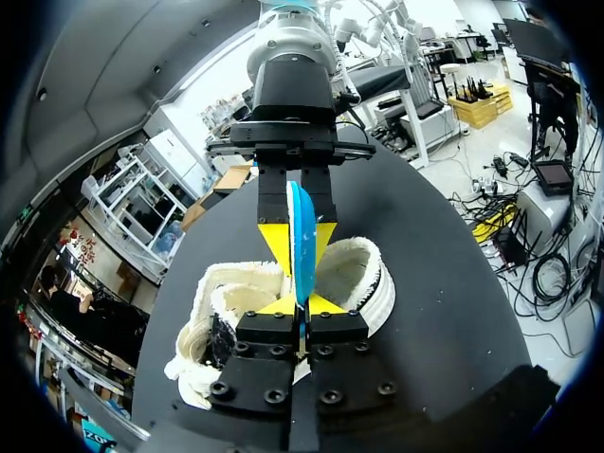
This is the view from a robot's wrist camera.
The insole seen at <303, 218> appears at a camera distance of 0.098 meters.
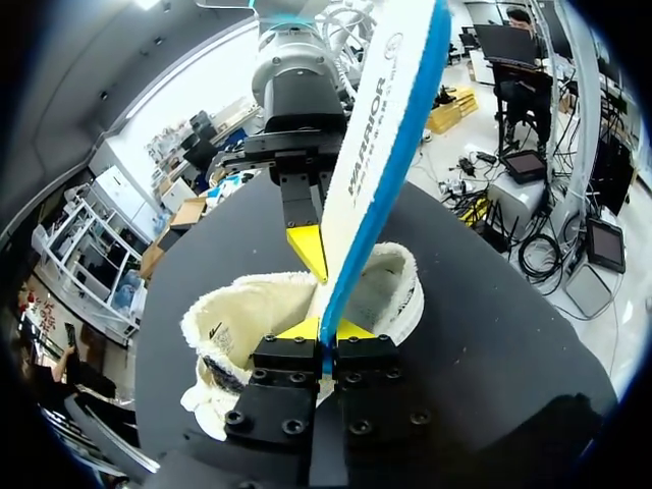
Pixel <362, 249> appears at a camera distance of 0.071 meters.
